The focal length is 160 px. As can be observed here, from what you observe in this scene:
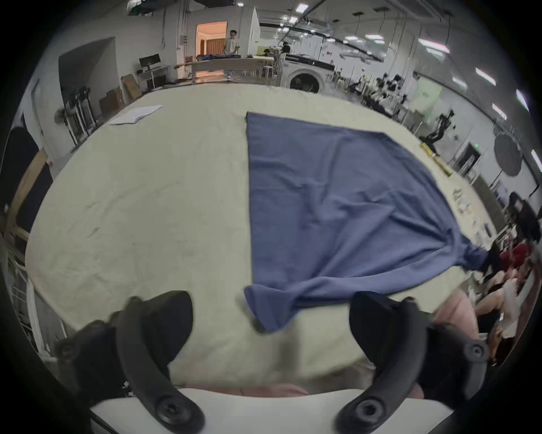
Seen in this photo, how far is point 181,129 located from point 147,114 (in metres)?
0.26

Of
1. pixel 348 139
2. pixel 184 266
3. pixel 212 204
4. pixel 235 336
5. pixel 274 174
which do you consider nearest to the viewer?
pixel 235 336

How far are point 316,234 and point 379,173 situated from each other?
0.26 metres

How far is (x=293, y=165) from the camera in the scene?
0.888ft

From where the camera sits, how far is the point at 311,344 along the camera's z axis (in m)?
0.13

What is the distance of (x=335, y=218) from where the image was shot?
0.707ft

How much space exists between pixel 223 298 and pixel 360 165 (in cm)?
35.9

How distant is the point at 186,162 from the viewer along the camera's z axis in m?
0.25

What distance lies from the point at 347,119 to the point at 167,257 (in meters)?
0.70

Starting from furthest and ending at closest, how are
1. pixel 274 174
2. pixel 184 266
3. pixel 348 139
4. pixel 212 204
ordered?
1. pixel 348 139
2. pixel 274 174
3. pixel 212 204
4. pixel 184 266

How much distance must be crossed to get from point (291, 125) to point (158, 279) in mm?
423

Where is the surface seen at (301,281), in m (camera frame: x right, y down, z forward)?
(0.033, 0.071, 0.165)

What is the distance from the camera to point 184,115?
1.192 feet

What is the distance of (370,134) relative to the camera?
1.371ft

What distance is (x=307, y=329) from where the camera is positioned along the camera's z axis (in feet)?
0.45

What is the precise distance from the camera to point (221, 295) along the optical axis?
0.476 ft

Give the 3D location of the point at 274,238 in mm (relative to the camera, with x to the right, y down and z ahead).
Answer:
(4, 25, 192)

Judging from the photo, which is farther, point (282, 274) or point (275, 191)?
point (275, 191)

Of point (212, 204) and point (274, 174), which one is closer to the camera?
point (212, 204)

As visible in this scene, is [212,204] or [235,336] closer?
[235,336]

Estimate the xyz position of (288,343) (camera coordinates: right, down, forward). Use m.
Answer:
(0.017, 0.125, 0.126)

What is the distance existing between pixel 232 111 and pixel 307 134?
239 mm

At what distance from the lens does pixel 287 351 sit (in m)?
0.12
